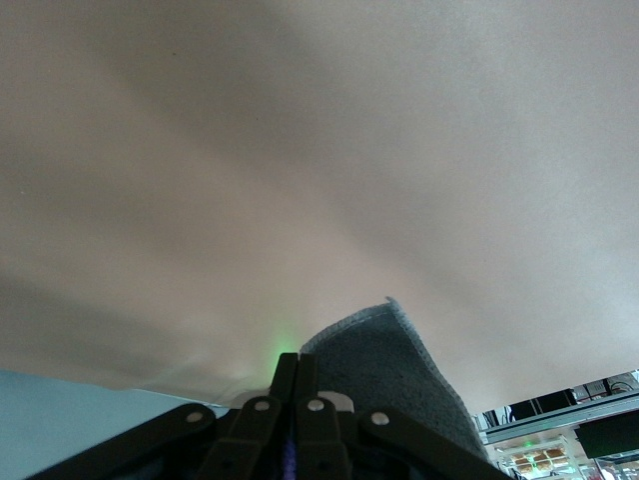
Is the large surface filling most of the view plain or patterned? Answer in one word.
Plain
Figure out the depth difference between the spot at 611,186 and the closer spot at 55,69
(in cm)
16.9 centimetres
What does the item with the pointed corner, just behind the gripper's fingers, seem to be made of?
Soft fabric
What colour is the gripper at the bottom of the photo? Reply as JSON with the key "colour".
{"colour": "black"}
